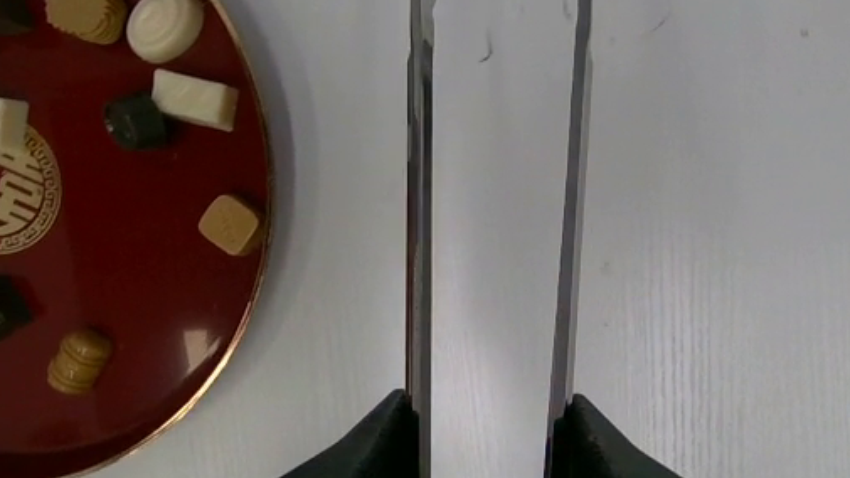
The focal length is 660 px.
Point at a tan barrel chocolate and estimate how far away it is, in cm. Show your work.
Pixel: (76, 369)
Edges: (62, 393), (94, 332)
Apparent size = √((94 − 62)² + (393 − 332)²) = 69 px
Physical size ≈ 3.4 cm
Depth = focal length × physical size / apparent size = 660 × 3.4 / 69 = 32.5 cm
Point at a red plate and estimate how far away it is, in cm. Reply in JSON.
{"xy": [105, 251], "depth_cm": 32.9}
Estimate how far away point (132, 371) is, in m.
0.336
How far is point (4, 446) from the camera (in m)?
0.343
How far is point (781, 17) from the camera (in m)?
0.310
